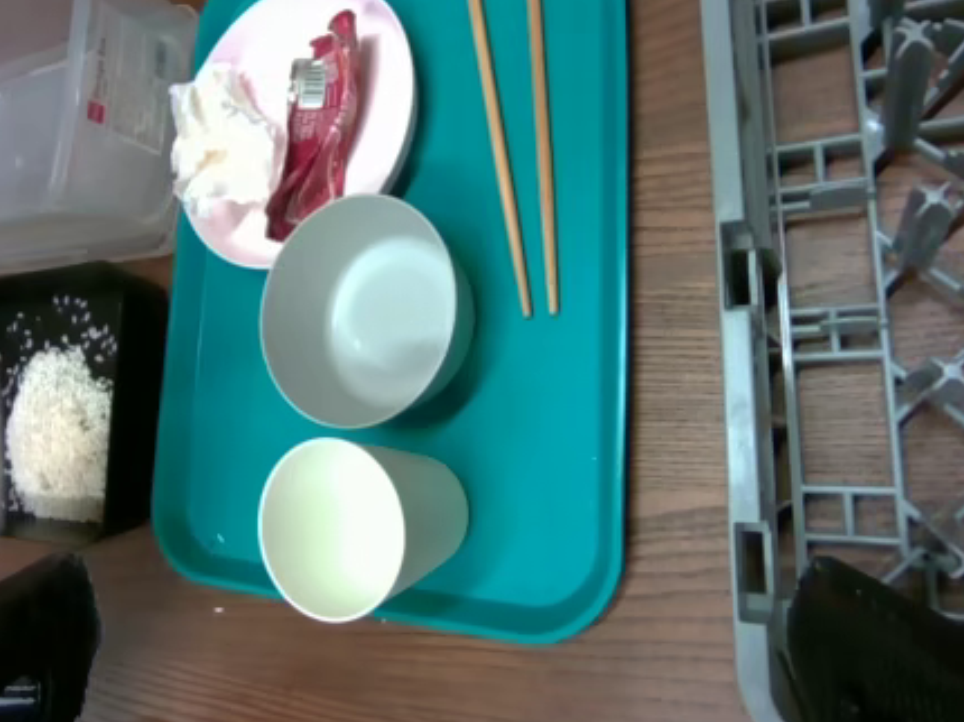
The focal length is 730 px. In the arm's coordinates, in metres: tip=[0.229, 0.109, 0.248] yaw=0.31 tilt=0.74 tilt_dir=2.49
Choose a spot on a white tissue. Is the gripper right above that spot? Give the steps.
White tissue: at (229, 146)
Spot straight below the gripper: (713, 488)
Offset right in the picture ≈ -0.275 m
Offset up in the picture ≈ 0.201 m
Picture right, in the arm's axes = (cos(yaw), sin(yaw)) = (cos(0.31), sin(0.31)) = (0.952, 0.305)
Picture up, in the arm's axes = (-sin(yaw), cos(yaw)) = (-0.305, 0.952)
Move = offset right × picture right + offset up × picture up = -0.275 × (0.952, 0.305) + 0.201 × (-0.305, 0.952) = (-0.323, 0.107) m
Goal = tip + move = (0.229, 0.109) + (-0.323, 0.107) = (-0.094, 0.216) m
Distance to move = √((-0.323)² + 0.107²) = 0.340 m
Lined up (within 0.02 m)? 0.340 ≥ 0.02, so no
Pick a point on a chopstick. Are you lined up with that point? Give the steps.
Chopstick: at (483, 61)
Spot straight below the gripper: (713, 488)
Offset right in the picture ≈ -0.109 m
Offset up in the picture ≈ 0.227 m
Picture right, in the arm's axes = (cos(yaw), sin(yaw)) = (cos(0.31), sin(0.31)) = (0.952, 0.305)
Picture up, in the arm's axes = (-sin(yaw), cos(yaw)) = (-0.305, 0.952)
Move = offset right × picture right + offset up × picture up = -0.109 × (0.952, 0.305) + 0.227 × (-0.305, 0.952) = (-0.173, 0.183) m
Goal = tip + move = (0.229, 0.109) + (-0.173, 0.183) = (0.056, 0.292) m
Distance to move = √((-0.173)² + 0.183²) = 0.252 m
Lined up (within 0.02 m)? 0.252 ≥ 0.02, so no
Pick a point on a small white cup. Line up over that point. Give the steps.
Small white cup: at (364, 512)
Spot straight below the gripper: (713, 488)
Offset right in the picture ≈ -0.129 m
Offset up in the picture ≈ -0.010 m
Picture right, in the arm's axes = (cos(yaw), sin(yaw)) = (cos(0.31), sin(0.31)) = (0.952, 0.305)
Picture up, in the arm's axes = (-sin(yaw), cos(yaw)) = (-0.305, 0.952)
Move = offset right × picture right + offset up × picture up = -0.129 × (0.952, 0.305) + (-0.010) × (-0.305, 0.952) = (-0.120, -0.049) m
Goal = tip + move = (0.229, 0.109) + (-0.120, -0.049) = (0.109, 0.060) m
Distance to move = √((-0.120)² + (-0.049)²) = 0.130 m
Lined up already (within 0.02 m)? 0.130 ≥ 0.02, so no
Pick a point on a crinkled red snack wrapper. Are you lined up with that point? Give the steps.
Crinkled red snack wrapper: at (319, 126)
Spot straight below the gripper: (713, 488)
Offset right in the picture ≈ -0.214 m
Offset up in the picture ≈ 0.207 m
Picture right, in the arm's axes = (cos(yaw), sin(yaw)) = (cos(0.31), sin(0.31)) = (0.952, 0.305)
Picture up, in the arm's axes = (-sin(yaw), cos(yaw)) = (-0.305, 0.952)
Move = offset right × picture right + offset up × picture up = -0.214 × (0.952, 0.305) + 0.207 × (-0.305, 0.952) = (-0.267, 0.132) m
Goal = tip + move = (0.229, 0.109) + (-0.267, 0.132) = (-0.038, 0.241) m
Distance to move = √((-0.267)² + 0.132²) = 0.298 m
Lined up (within 0.02 m)? 0.298 ≥ 0.02, so no
